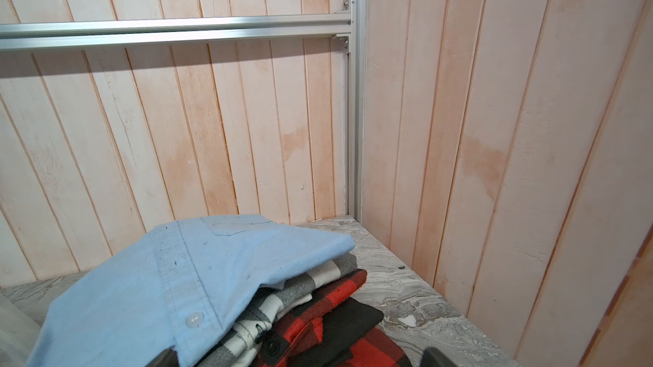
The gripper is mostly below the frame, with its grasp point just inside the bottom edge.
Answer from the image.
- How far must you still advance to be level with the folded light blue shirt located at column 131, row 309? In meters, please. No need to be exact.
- 0.10 meters.
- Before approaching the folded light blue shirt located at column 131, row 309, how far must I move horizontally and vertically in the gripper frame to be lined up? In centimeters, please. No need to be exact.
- 15 centimeters left; 7 centimeters down.
